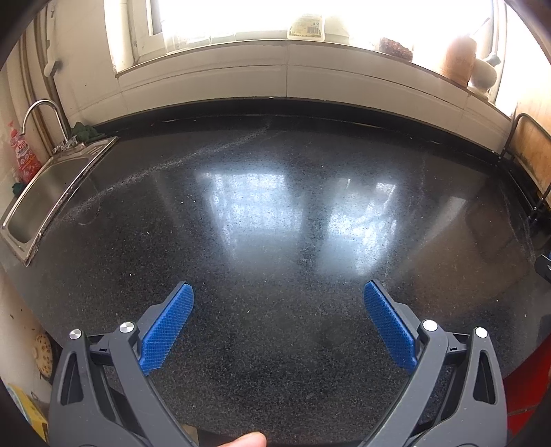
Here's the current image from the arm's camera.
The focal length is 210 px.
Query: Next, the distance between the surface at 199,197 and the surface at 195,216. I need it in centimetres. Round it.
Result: Roughly 3cm
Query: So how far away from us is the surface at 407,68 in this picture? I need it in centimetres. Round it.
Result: Roughly 29cm
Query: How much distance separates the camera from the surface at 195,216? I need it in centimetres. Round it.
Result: Roughly 24cm
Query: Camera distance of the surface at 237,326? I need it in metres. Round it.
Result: Roughly 0.16m
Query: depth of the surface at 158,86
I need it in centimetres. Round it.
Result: Roughly 38cm
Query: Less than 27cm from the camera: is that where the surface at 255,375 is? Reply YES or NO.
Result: YES
